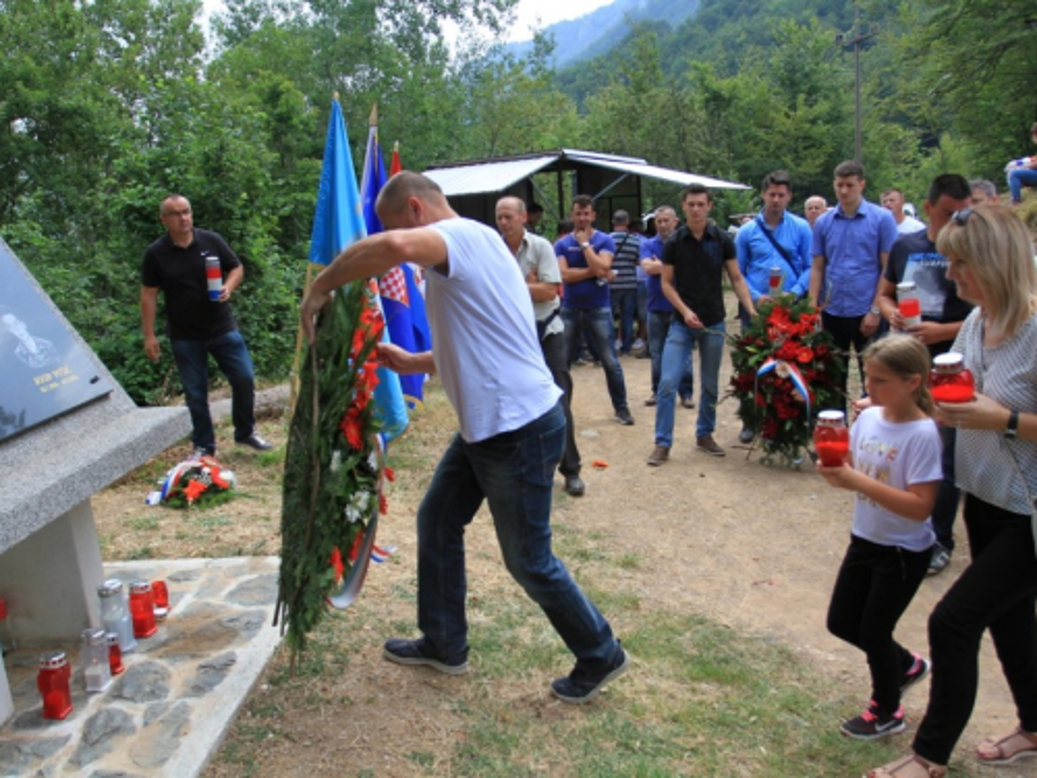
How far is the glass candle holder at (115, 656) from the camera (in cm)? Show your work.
Opposite edges: (111, 633), (118, 674)
Actual size ≈ 16.9 cm
Apparent size = √((118 − 111)² + (674 − 633)²) = 42 px
Focal length ≈ 870 px
Distance from the camera = focal length × actual size ÷ apparent size = 870 × 16.9 ÷ 42 = 350.1 cm
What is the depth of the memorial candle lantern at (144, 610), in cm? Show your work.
Opposite edges: (139, 581), (146, 637)
Actual size ≈ 24.8 cm
Apparent size = √((146 − 139)² + (637 − 581)²) = 56 px
Distance from the camera = focal length × actual size ÷ apparent size = 870 × 24.8 ÷ 56 = 385.3 cm
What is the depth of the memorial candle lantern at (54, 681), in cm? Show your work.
Opposite edges: (53, 652), (56, 720)
Actual size ≈ 24.8 cm
Apparent size = √((56 − 53)² + (720 − 652)²) = 68 px
Distance from the camera = focal length × actual size ÷ apparent size = 870 × 24.8 ÷ 68 = 317.3 cm
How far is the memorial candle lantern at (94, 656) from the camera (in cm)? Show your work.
Opposite edges: (92, 628), (97, 692)
Actual size ≈ 25.0 cm
Apparent size = √((97 − 92)² + (692 − 628)²) = 64 px
Distance from the camera = focal length × actual size ÷ apparent size = 870 × 25.0 ÷ 64 = 339.8 cm
